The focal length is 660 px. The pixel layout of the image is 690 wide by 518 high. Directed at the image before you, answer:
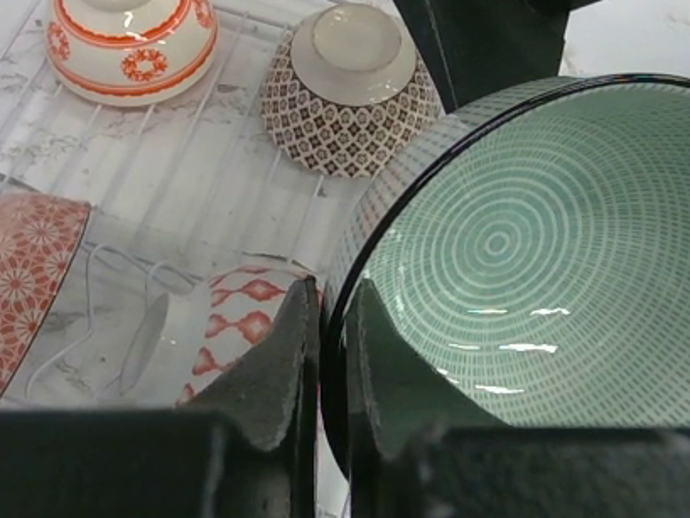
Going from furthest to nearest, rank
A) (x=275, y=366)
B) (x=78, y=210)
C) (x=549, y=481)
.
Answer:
(x=78, y=210) > (x=275, y=366) > (x=549, y=481)

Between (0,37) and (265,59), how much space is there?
185 millimetres

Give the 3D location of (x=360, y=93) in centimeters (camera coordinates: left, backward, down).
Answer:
(-0.9, -37.1, -9.4)

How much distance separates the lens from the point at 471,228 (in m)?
0.165

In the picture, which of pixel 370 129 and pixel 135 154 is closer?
pixel 370 129

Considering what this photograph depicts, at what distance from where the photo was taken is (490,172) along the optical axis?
158 mm

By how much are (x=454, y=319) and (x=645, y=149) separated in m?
0.062

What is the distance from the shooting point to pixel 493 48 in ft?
0.599

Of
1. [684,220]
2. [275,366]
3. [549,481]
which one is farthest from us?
[684,220]

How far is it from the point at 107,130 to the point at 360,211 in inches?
14.01

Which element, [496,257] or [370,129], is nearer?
[496,257]

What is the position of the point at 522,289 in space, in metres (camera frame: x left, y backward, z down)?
(-0.047, -0.178, 0.008)

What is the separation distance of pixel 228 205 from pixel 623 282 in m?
0.292

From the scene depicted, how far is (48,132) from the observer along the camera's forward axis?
428 millimetres

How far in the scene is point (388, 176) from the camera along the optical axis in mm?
122

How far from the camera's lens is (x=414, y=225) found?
0.155 meters

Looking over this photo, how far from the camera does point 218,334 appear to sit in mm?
270

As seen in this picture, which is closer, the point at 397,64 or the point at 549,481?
the point at 549,481

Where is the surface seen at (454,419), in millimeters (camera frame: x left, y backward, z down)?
(-13, -77, 18)

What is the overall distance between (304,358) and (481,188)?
0.079 metres

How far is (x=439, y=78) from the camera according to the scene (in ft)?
0.579

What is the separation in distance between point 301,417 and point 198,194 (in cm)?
36.4

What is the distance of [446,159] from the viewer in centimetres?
11.2
